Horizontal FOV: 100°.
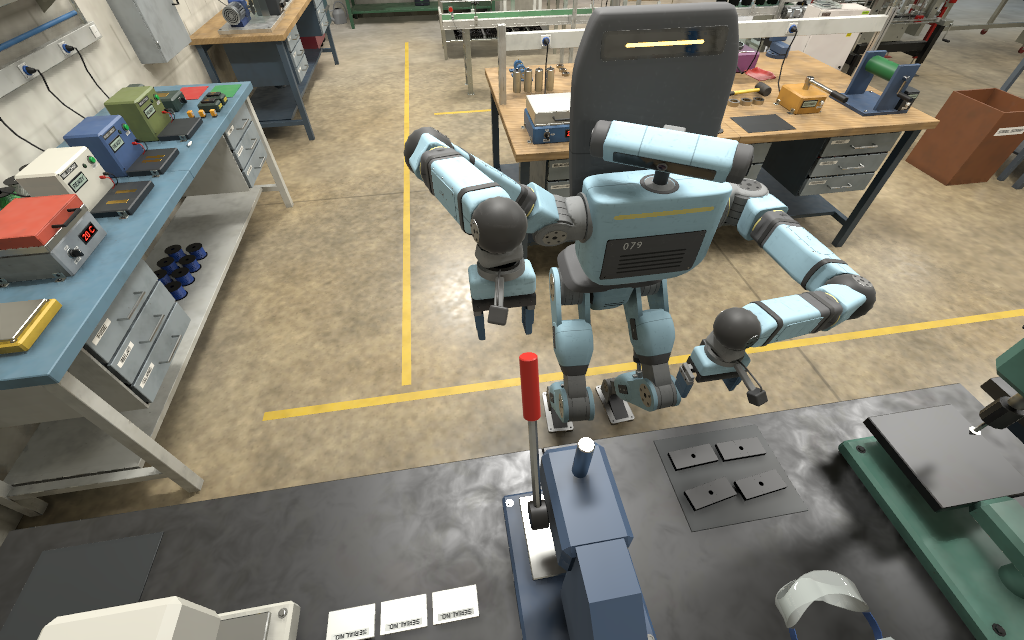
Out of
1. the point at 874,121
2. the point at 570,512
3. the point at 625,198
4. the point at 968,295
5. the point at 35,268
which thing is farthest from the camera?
the point at 968,295

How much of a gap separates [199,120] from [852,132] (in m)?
3.576

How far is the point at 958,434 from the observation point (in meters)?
0.975

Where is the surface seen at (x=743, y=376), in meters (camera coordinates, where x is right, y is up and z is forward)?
(0.422, -0.103, 0.792)

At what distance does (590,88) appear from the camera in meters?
1.082

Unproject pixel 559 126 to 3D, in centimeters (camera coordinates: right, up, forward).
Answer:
(23.8, 96.9, 217.6)

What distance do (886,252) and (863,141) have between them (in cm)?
102.9

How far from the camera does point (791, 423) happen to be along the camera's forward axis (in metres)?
1.134

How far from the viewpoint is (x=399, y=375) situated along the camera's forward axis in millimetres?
2341

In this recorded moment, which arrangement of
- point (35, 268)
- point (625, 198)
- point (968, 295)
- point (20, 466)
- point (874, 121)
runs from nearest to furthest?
point (625, 198) < point (35, 268) < point (20, 466) < point (874, 121) < point (968, 295)

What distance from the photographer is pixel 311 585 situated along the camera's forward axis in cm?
88.4

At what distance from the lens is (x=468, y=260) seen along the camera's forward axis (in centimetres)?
300.5

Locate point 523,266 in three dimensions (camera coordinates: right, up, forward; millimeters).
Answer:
(16, 76, 621)

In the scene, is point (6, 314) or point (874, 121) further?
point (874, 121)

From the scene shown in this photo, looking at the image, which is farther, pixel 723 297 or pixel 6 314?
pixel 723 297

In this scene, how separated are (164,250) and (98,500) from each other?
4.802ft

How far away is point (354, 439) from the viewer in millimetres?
2085

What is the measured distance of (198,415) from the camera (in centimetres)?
217.6

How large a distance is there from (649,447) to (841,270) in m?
0.596

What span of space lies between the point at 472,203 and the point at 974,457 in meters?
1.197

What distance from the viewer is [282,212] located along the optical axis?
341.2 cm

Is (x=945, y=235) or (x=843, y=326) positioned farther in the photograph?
(x=945, y=235)

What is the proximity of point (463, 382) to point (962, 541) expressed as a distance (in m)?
1.849
